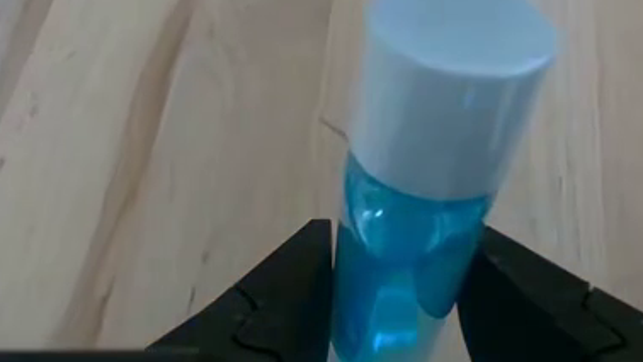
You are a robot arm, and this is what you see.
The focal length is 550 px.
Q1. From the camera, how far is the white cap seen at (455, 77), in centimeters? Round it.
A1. Around 5 cm

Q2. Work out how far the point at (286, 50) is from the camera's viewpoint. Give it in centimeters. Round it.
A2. Around 18 cm

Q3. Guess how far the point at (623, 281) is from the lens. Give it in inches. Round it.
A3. Around 6 in

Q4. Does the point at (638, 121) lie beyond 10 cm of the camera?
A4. Yes

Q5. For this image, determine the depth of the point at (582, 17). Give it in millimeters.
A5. Around 187 mm

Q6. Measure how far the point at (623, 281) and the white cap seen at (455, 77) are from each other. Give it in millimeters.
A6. Around 133 mm

